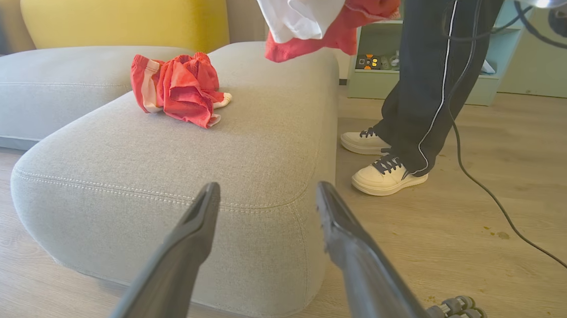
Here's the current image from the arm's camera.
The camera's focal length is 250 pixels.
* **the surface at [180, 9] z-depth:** 42.4 in
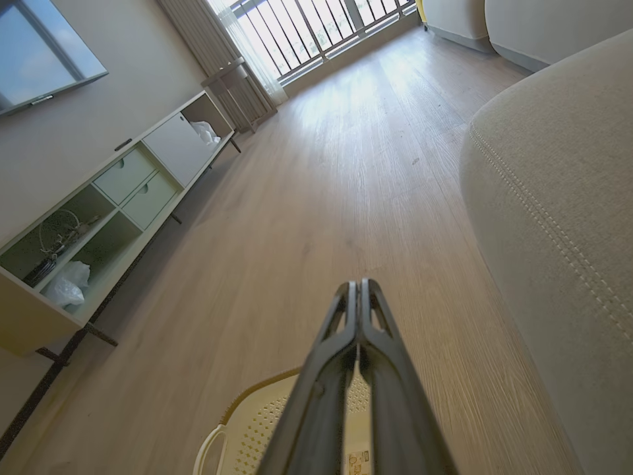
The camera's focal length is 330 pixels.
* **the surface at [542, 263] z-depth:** 9.6 in
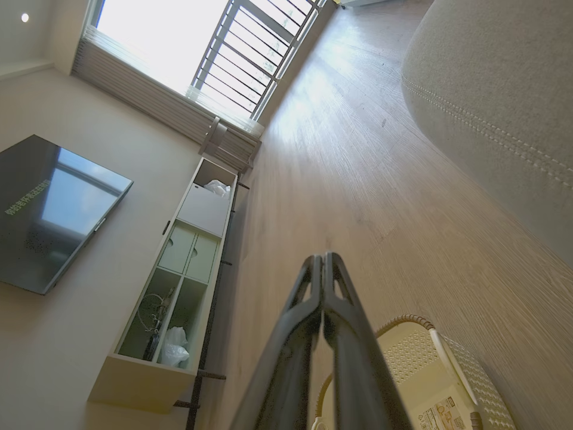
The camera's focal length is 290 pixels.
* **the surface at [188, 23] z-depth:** 124.1 in
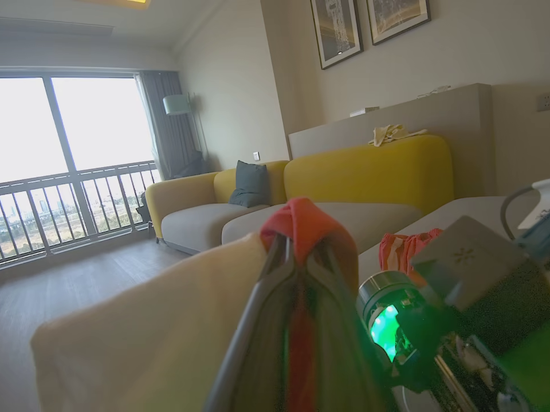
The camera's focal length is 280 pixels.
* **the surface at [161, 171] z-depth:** 143.9 in
